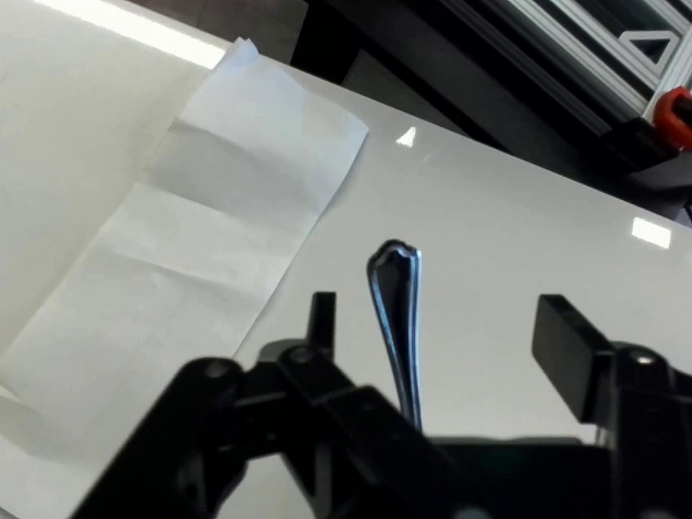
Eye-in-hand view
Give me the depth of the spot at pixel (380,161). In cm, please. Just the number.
28.0
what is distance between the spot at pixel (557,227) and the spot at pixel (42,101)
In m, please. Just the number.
0.272
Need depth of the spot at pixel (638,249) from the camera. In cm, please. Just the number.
31.6
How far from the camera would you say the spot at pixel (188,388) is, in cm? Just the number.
10.7
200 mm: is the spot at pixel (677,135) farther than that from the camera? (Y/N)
Y
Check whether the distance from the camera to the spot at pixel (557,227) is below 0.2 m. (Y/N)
N
